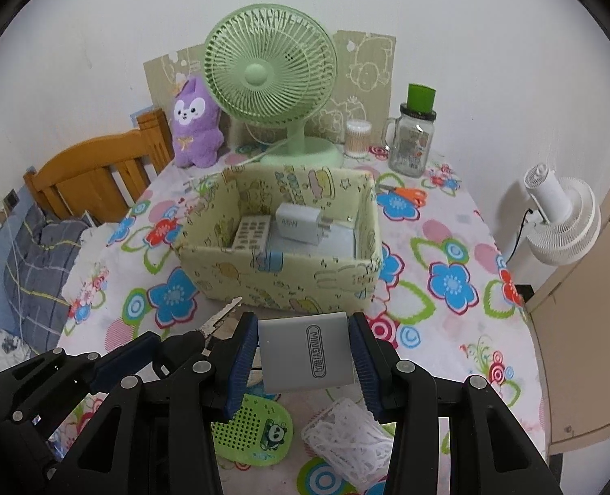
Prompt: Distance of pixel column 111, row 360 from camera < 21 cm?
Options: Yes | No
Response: Yes

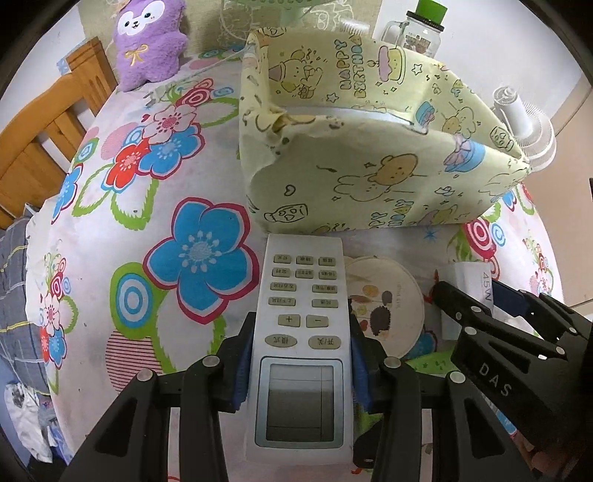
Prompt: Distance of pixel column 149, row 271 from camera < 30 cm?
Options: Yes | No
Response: Yes

